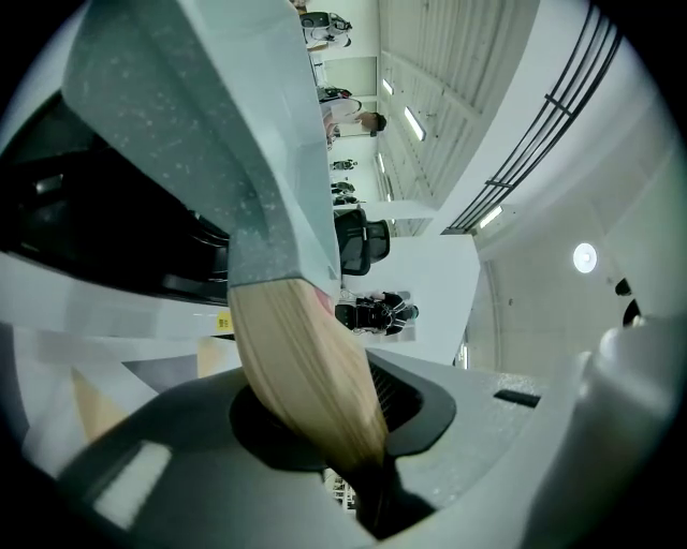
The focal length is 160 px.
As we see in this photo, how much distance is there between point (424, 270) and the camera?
308.5cm

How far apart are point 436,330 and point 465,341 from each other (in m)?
3.51

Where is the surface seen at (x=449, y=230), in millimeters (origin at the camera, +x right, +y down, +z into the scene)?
(2464, -986, 3296)

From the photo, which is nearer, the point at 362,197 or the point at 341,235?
the point at 341,235

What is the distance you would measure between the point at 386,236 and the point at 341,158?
532.8 cm

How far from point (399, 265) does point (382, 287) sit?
58.6cm

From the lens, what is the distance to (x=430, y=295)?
296.5 centimetres

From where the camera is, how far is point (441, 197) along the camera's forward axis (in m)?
2.23

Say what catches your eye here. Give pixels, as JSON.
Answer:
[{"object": "handle", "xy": [295, 366]}]

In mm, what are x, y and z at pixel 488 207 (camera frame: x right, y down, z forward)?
(2849, -1271, 2397)

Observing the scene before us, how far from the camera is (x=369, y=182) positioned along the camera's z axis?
4.94 meters

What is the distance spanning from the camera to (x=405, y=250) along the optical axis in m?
3.22

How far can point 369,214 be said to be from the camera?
8.365 feet

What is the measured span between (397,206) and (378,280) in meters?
1.41

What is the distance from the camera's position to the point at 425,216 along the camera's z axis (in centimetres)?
256.4

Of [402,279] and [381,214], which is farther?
[402,279]

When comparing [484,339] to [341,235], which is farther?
[484,339]

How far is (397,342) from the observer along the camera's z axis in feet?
9.21
